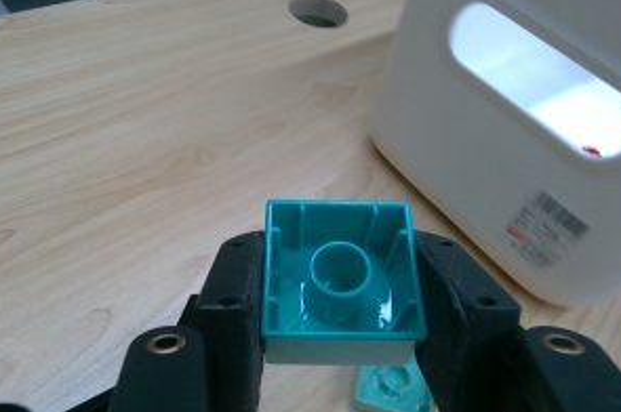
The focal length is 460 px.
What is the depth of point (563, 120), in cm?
32.8
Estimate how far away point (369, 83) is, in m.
0.328
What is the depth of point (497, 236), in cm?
22.6
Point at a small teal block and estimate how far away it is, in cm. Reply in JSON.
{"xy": [342, 310], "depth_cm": 9.2}
